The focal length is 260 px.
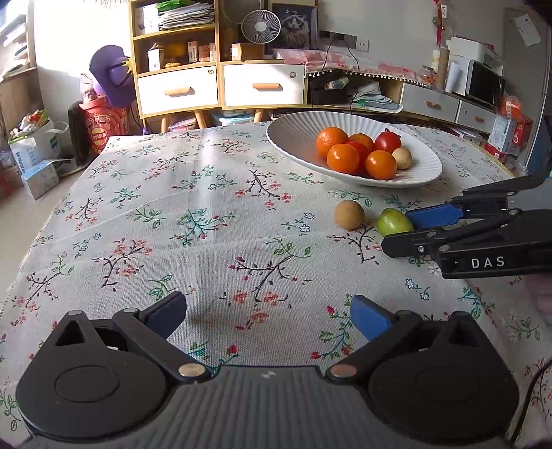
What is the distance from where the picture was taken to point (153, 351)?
66mm

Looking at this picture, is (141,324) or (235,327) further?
(235,327)

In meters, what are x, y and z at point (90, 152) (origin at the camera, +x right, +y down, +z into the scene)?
(-0.929, -0.443, 1.059)

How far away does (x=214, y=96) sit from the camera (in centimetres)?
97.9

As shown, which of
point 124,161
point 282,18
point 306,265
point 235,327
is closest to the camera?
point 235,327

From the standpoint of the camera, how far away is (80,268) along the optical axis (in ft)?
0.551

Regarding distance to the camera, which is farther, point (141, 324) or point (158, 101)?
point (158, 101)

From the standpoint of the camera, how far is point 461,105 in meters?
1.063

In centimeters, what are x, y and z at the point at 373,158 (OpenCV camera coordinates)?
(10.0, -7.4, 22.3)

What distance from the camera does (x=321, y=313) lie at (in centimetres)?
15.1

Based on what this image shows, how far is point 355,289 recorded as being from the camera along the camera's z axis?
16.4cm

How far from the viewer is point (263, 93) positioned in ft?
3.255

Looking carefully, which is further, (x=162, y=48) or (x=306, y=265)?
(x=162, y=48)

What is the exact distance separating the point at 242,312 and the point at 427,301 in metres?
0.129

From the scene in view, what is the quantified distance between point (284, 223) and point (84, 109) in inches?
49.49

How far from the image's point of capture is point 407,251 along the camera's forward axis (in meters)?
0.168

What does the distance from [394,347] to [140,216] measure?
224 millimetres

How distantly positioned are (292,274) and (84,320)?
131 millimetres

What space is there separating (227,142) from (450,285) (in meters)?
0.308

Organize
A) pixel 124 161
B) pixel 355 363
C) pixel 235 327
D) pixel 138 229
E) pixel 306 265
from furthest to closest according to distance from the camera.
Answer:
pixel 124 161
pixel 138 229
pixel 306 265
pixel 235 327
pixel 355 363

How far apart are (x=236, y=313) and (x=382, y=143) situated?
0.807 feet

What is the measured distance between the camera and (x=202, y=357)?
5.01 inches

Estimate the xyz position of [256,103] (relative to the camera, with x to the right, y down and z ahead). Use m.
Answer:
(-0.052, -0.585, 1.023)
